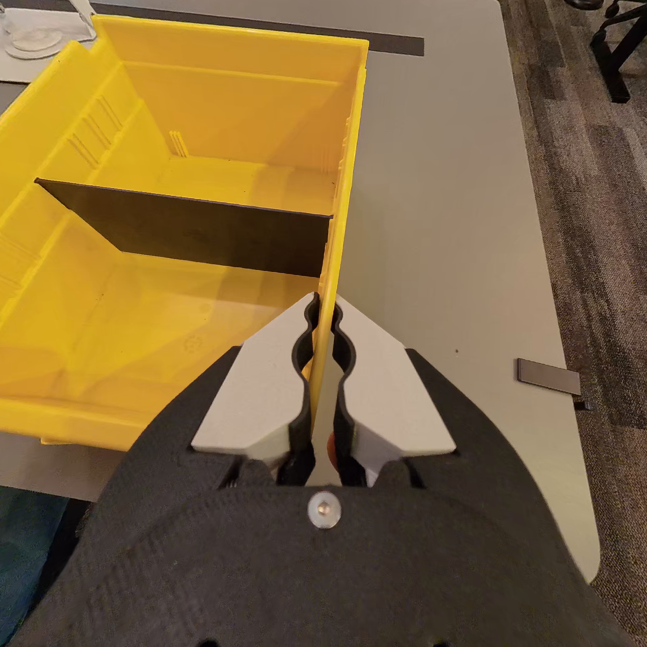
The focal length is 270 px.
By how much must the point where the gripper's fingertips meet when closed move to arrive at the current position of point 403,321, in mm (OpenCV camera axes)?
(67, 13, 74)

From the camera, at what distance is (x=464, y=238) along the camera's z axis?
0.259 m

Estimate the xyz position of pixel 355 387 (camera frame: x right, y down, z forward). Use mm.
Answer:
(10, 19, 80)

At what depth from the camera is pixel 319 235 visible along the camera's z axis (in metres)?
0.184

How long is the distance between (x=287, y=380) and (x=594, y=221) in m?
1.646

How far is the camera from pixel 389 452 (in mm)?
65

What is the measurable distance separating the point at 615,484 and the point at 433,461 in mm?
1184

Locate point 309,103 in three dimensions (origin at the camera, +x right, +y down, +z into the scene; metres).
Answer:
(-0.012, -0.189, 0.234)

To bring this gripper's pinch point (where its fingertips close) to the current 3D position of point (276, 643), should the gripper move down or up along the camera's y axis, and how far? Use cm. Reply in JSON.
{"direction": "down", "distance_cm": 5.7}

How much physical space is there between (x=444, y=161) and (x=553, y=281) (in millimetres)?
1056

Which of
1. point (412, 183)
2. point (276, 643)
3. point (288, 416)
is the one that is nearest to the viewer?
point (276, 643)

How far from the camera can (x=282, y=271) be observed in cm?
23.5

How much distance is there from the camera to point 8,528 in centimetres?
24.5

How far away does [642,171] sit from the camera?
4.158 ft

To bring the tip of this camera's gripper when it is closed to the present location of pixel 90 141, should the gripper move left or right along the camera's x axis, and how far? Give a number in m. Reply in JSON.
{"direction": "left", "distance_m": 0.179}

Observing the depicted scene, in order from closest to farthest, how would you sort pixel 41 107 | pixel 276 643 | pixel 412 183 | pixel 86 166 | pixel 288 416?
pixel 276 643 < pixel 288 416 < pixel 41 107 < pixel 86 166 < pixel 412 183

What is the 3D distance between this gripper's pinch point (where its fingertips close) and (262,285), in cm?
9.8

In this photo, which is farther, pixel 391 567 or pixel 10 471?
pixel 10 471

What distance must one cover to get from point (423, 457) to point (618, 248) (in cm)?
160.4

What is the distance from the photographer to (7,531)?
24.3 cm

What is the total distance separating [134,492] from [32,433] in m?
0.139

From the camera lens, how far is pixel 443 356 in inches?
8.51

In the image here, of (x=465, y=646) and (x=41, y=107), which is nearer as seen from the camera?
(x=465, y=646)

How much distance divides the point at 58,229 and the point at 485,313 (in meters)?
0.333

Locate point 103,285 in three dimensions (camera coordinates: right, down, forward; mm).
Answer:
(-187, -32, 230)

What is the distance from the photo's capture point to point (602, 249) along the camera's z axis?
1099 millimetres

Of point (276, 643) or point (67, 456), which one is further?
point (67, 456)
